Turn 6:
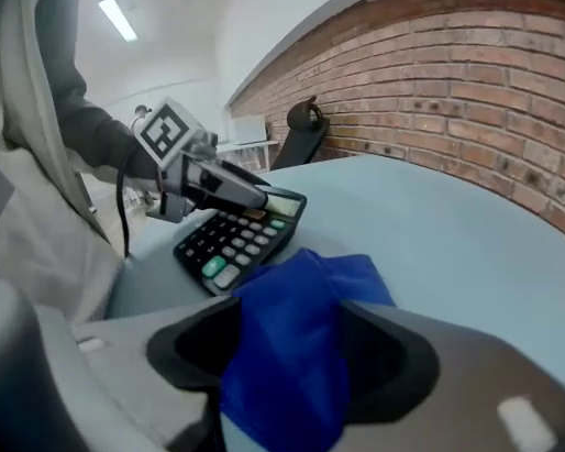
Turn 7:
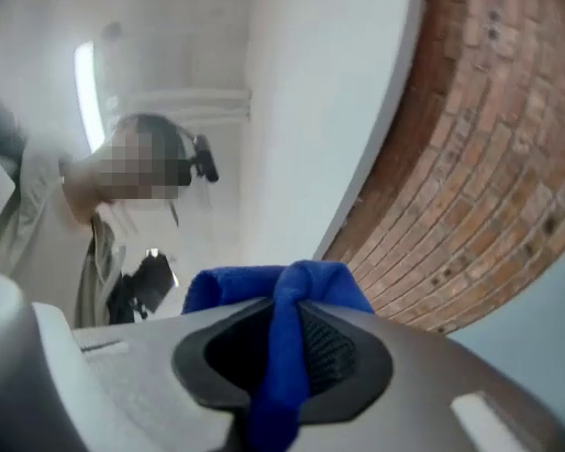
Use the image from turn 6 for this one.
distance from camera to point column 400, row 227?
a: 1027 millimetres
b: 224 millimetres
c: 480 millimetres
b
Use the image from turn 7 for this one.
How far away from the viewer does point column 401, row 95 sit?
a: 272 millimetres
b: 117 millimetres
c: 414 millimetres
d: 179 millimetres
c
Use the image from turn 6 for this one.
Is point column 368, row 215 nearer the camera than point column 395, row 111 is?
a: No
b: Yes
b
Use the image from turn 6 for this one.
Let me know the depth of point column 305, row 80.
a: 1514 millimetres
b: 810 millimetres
b
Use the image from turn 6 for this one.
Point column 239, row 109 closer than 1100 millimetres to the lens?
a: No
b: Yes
a
